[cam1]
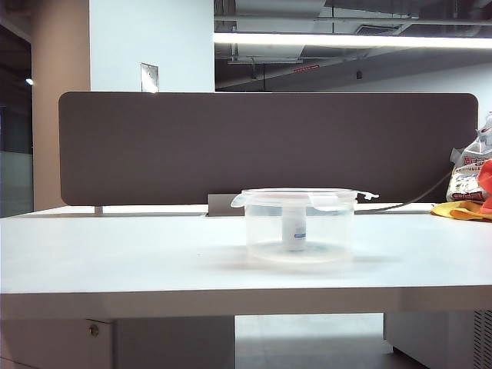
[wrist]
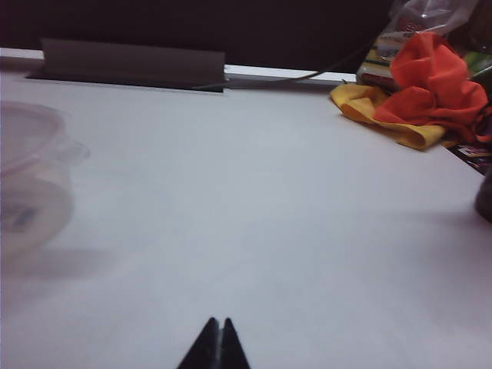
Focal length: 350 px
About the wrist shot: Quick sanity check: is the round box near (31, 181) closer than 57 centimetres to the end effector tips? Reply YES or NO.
YES
